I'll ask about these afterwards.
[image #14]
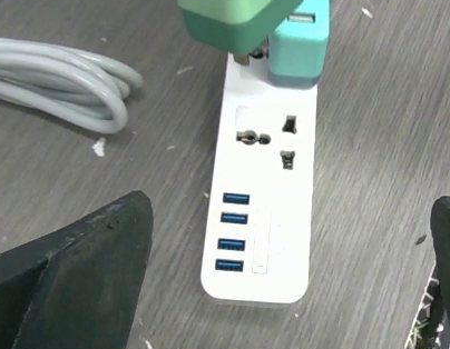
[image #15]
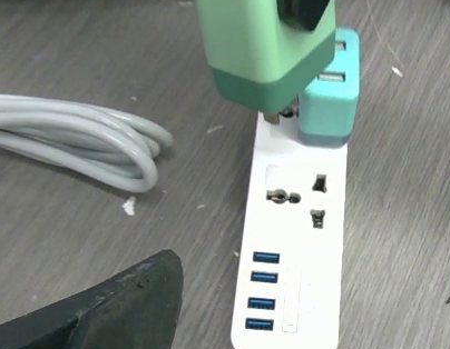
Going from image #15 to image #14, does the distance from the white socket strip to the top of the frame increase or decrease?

Decrease

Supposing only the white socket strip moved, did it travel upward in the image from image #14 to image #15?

No

